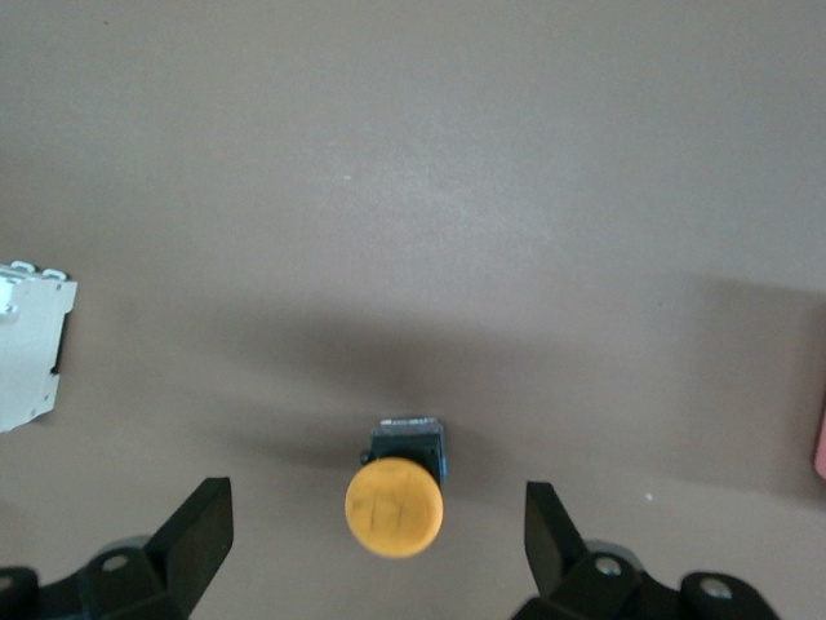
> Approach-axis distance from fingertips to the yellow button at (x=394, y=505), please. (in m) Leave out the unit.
0.029
